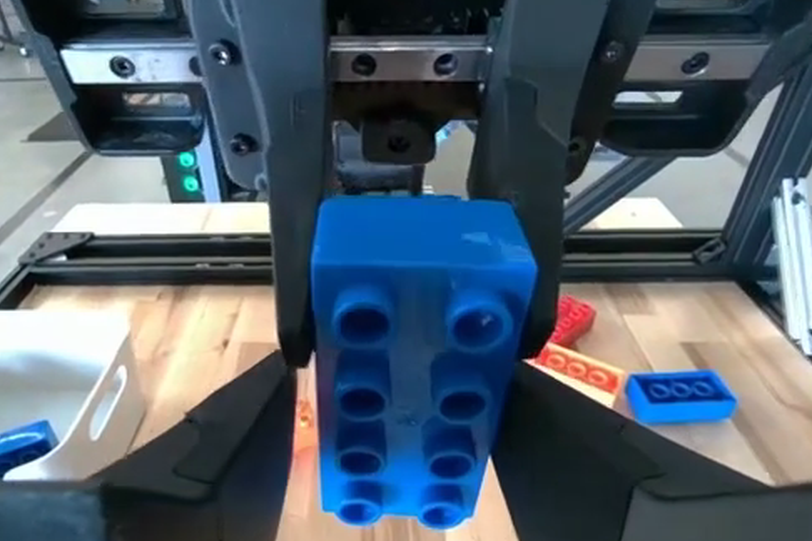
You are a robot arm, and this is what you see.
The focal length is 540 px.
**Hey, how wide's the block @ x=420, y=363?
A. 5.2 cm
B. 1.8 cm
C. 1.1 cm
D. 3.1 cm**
D.

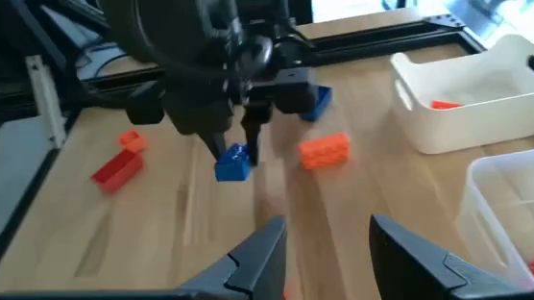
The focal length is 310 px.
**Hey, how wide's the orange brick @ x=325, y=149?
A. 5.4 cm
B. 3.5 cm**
B.

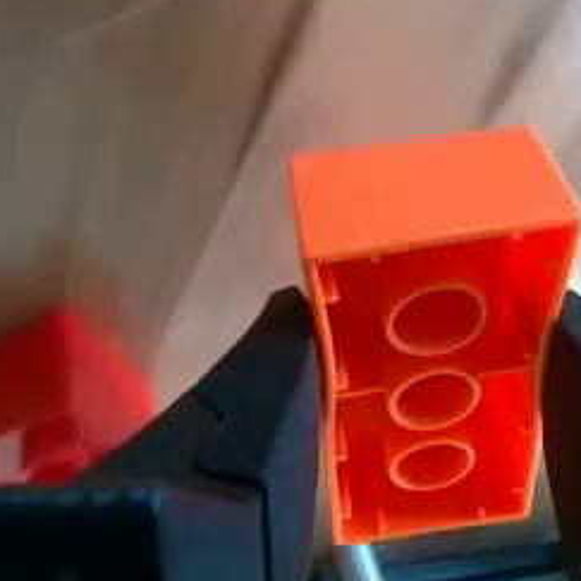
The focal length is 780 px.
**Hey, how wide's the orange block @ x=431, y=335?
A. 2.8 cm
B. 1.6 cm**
A.

